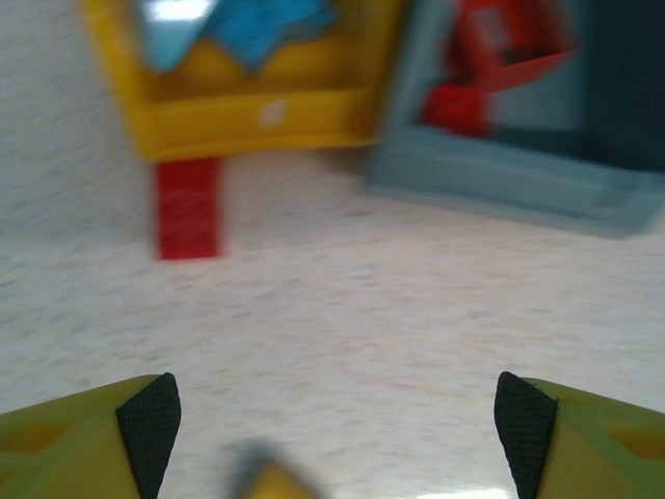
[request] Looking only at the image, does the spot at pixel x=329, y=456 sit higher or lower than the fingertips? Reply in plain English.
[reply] The spot at pixel x=329, y=456 is lower in the image.
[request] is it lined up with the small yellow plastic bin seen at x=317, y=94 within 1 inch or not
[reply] no
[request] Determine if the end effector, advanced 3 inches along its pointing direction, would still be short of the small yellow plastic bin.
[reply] yes
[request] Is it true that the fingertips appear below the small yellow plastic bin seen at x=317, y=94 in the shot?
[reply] Yes.
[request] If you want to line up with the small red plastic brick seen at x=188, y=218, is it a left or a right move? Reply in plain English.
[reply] It's left for the small red plastic brick seen at x=188, y=218.
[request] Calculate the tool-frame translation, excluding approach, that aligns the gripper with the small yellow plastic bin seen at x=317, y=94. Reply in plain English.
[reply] To center the small yellow plastic bin seen at x=317, y=94 on the tool axis, the gripper moves 0.4 inches to the left and 2.1 inches up.
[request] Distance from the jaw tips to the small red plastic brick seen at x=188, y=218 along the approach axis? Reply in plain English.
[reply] Looks like 4.5 inches.
